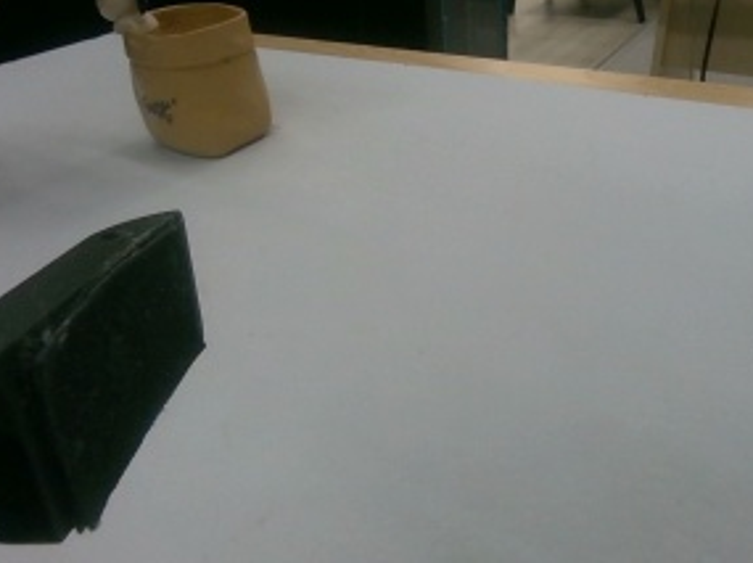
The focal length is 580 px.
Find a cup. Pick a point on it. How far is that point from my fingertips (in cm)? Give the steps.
Where the fingertips would meet: pixel (485, 279), depth ≈ 11.2 cm
Cup: pixel (199, 77), depth ≈ 33.2 cm
Ahead = object depth − fingertip depth = 33.2 − 11.2 = 22.0 cm
Right of the fingertips ≈ -14.9 cm
Down from the fingertips ≈ -10.4 cm
Distance = √(ahead² + right² + down²) = √(22.0² + (-14.9)² + (-10.4)²) = 28.5 cm
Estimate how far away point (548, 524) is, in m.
0.154
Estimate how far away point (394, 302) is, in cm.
23.6
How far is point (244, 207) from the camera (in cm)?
30.8
